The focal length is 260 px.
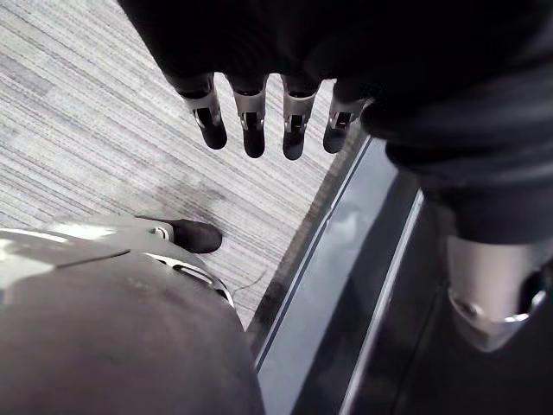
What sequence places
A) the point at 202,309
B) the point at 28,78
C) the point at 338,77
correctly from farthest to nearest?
1. the point at 28,78
2. the point at 202,309
3. the point at 338,77

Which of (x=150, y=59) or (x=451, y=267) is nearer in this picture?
(x=451, y=267)

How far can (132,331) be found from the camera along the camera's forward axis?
100 mm

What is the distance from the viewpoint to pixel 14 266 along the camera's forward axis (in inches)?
4.05

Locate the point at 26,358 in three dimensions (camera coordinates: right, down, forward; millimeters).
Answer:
(-69, 38, 69)

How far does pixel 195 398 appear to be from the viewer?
98mm

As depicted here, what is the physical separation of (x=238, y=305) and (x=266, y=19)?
1.978 ft

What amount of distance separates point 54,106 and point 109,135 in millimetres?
102

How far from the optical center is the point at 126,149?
53.3 cm

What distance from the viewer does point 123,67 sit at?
0.533 metres

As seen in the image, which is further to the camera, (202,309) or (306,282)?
(306,282)

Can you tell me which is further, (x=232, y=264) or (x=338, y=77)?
(x=232, y=264)

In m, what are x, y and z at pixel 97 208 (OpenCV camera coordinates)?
(-0.367, -0.014, 0.516)

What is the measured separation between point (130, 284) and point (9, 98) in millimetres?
601

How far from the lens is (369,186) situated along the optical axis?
1.845 feet

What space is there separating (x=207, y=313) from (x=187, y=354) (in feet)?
0.144

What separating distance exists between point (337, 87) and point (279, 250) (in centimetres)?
56.5

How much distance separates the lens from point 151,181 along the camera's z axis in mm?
548

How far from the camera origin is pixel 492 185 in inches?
2.43

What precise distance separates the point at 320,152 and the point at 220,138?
54.9cm

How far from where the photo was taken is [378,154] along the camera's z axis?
570 mm

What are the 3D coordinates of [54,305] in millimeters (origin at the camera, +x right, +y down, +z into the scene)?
(-79, 31, 90)

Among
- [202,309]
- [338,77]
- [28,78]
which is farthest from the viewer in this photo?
[28,78]
